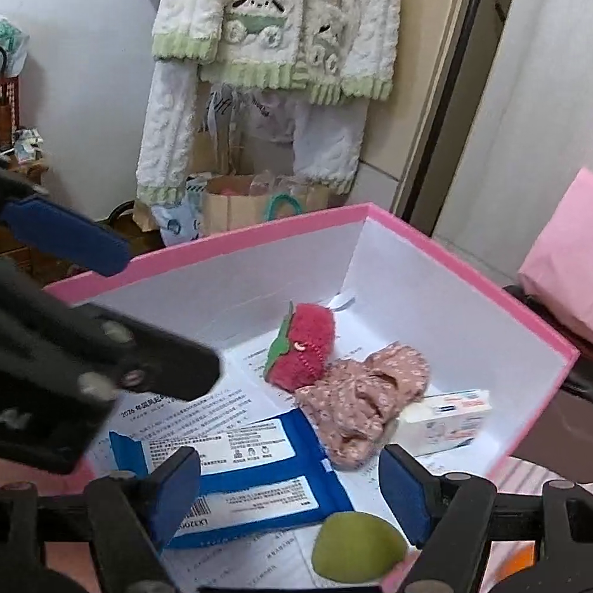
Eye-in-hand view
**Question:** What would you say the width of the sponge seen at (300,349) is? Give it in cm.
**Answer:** Around 4.0 centimeters.

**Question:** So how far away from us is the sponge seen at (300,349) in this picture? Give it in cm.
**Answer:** Around 32.6 centimeters.

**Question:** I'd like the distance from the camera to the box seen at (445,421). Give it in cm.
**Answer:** Around 31.0 centimeters.

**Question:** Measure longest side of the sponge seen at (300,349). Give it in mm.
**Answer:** Around 64 millimeters.

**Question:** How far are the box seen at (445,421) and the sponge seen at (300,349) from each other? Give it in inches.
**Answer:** Around 4.4 inches.

